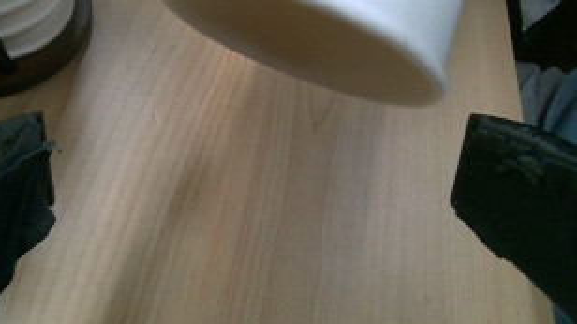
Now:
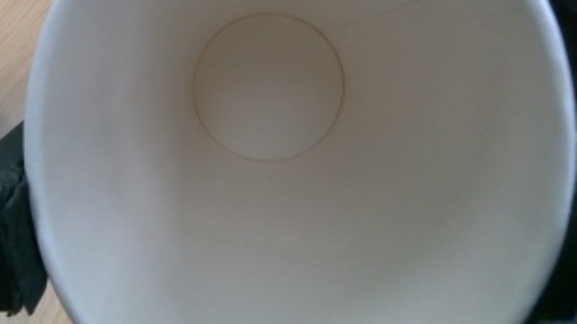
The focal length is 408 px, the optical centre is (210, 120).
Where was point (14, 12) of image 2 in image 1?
out of view
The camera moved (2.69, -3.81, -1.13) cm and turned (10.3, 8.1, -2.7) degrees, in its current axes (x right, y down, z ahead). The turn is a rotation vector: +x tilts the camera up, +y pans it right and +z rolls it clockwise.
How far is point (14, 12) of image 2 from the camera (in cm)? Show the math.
In image 1: out of view, so can't triangulate
Depth ~ 30.4 cm
